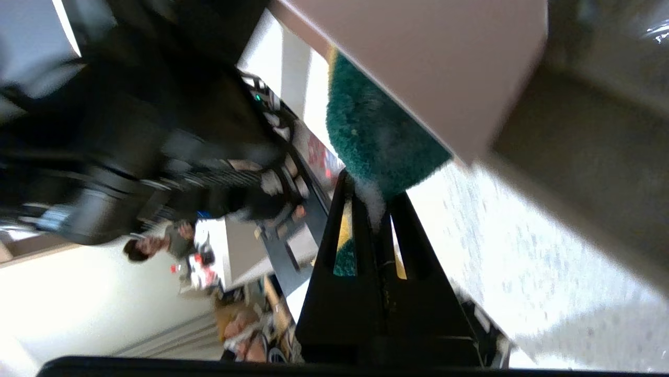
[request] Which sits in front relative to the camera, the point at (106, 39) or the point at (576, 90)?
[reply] The point at (106, 39).
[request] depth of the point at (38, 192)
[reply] 0.174 m.
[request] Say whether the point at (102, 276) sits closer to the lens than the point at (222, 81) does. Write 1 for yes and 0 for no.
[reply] 0
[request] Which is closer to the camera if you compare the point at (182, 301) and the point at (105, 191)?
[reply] The point at (105, 191).
